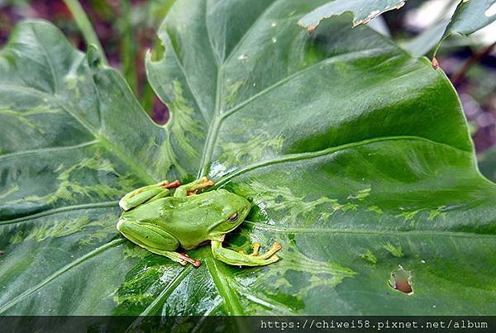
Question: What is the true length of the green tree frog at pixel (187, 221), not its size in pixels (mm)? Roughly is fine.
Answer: 62

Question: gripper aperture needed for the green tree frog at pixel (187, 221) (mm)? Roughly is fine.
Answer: 31

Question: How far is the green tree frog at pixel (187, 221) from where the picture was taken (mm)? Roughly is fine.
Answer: 268

